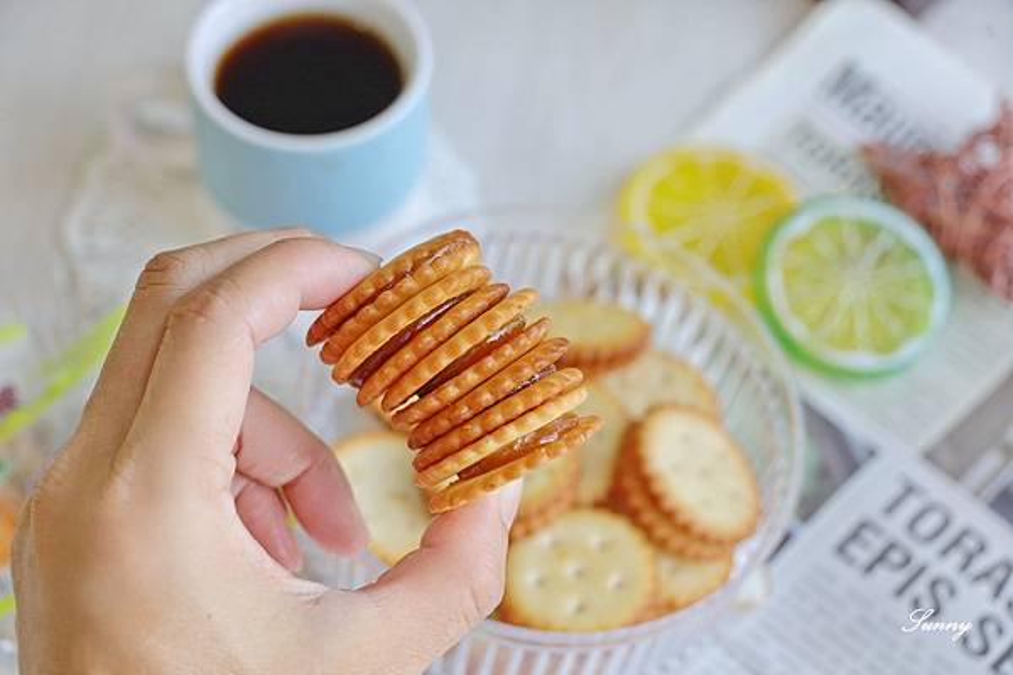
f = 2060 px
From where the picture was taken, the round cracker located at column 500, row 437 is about 50 centimetres away.
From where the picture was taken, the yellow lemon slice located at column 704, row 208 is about 74 centimetres away.
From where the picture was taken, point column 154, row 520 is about 47 centimetres away.
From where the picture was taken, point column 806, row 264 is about 73 centimetres away.
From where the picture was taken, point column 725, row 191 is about 75 centimetres away.
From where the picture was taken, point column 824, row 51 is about 79 centimetres away.
